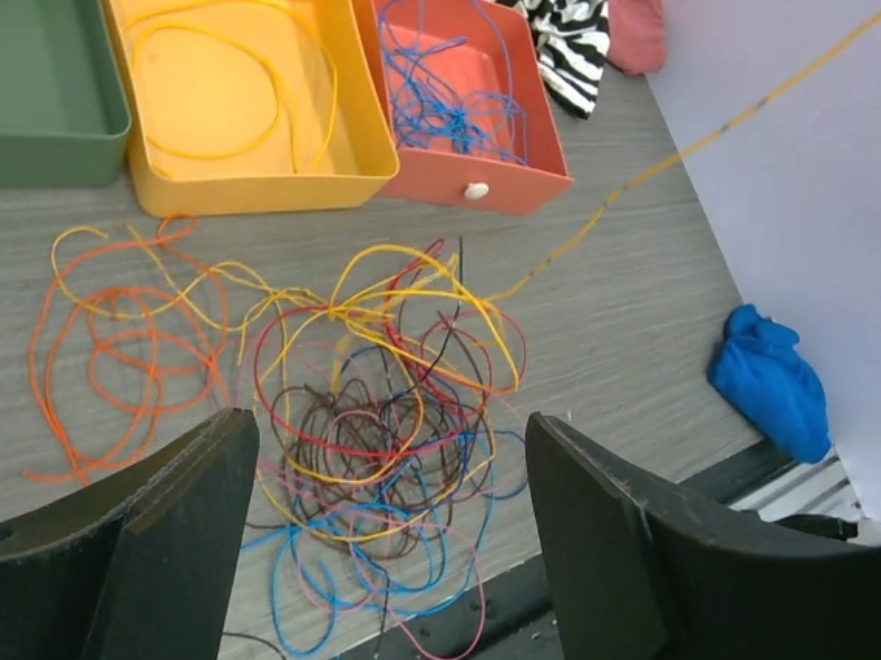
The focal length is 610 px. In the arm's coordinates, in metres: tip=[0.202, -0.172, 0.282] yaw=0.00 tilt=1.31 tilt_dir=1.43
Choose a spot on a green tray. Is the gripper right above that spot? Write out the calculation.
Green tray: at (16, 93)
Spot straight below the gripper: (184, 532)
Gap right in the picture ≈ -0.146 m
Gap up in the picture ≈ 0.269 m
Picture right, in the arm's axes = (cos(yaw), sin(yaw)) = (cos(0.00), sin(0.00)) = (1.000, 0.000)
Picture up, in the arm's axes = (-sin(yaw), cos(yaw)) = (0.000, 1.000)
Move = gap right × picture right + gap up × picture up = -0.146 × (1.000, 0.000) + 0.269 × (0.000, 1.000) = (-0.146, 0.269) m
Target = tip + move = (0.202, -0.172) + (-0.146, 0.269) = (0.056, 0.097) m
Distance to move = √((-0.146)² + 0.269²) = 0.306 m
Lined up (within 0.02 m)? 0.306 ≥ 0.02, so no
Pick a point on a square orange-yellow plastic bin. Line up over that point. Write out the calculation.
Square orange-yellow plastic bin: at (252, 93)
Spot straight below the gripper: (184, 532)
Gap right in the picture ≈ 0.004 m
Gap up in the picture ≈ 0.334 m
Picture right, in the arm's axes = (cos(yaw), sin(yaw)) = (cos(0.00), sin(0.00)) = (1.000, 0.000)
Picture up, in the arm's axes = (-sin(yaw), cos(yaw)) = (0.000, 1.000)
Move = gap right × picture right + gap up × picture up = 0.004 × (1.000, 0.000) + 0.334 × (0.000, 1.000) = (0.004, 0.334) m
Target = tip + move = (0.202, -0.172) + (0.004, 0.334) = (0.206, 0.162) m
Distance to move = √(0.004² + 0.334²) = 0.334 m
Lined up to begin with (within 0.02 m)? 0.334 ≥ 0.02, so no
